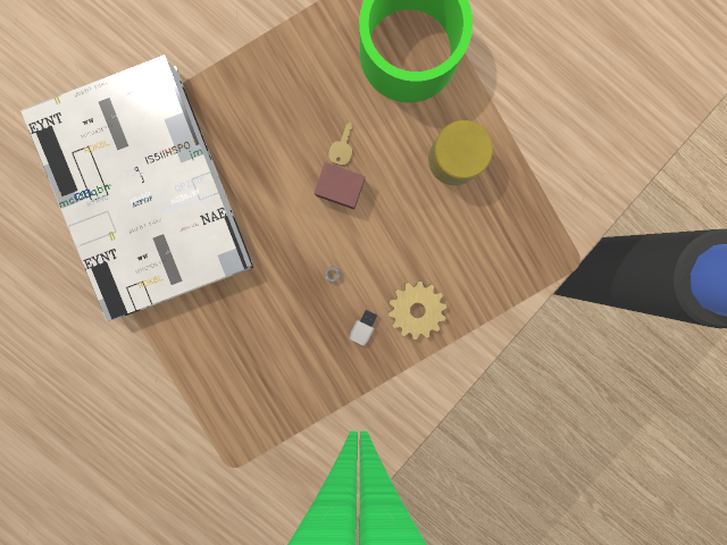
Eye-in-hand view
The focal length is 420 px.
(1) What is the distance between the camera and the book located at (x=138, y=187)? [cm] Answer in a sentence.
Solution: Along the camera's viewing axis, the book located at (x=138, y=187) is 36.6 cm out.
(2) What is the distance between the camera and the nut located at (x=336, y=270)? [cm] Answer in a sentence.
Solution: Along the camera's viewing axis, the nut located at (x=336, y=270) is 38.5 cm out.
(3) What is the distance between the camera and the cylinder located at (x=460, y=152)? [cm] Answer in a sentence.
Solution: Along the camera's viewing axis, the cylinder located at (x=460, y=152) is 35.2 cm out.
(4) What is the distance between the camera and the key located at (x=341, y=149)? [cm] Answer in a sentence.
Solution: Along the camera's viewing axis, the key located at (x=341, y=149) is 38.4 cm out.
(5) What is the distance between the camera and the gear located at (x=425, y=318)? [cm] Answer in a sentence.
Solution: Along the camera's viewing axis, the gear located at (x=425, y=318) is 38.7 cm out.
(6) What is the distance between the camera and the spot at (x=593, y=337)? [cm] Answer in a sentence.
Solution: Along the camera's viewing axis, the spot at (x=593, y=337) is 117.7 cm out.
